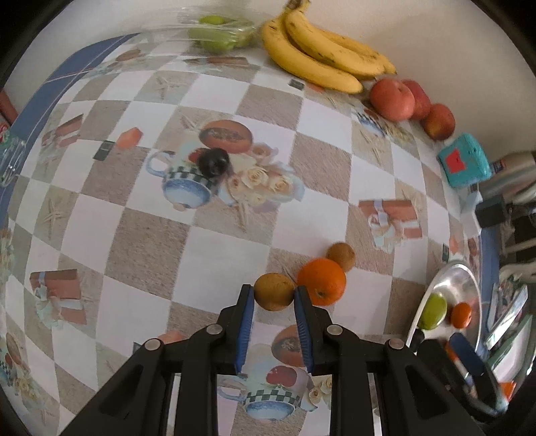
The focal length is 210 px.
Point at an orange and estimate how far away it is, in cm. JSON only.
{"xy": [322, 276], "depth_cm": 13.8}
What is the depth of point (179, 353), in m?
0.063
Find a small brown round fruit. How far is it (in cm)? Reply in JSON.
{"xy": [274, 288], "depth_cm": 12.2}
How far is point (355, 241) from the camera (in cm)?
18.5
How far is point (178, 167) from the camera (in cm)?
16.4
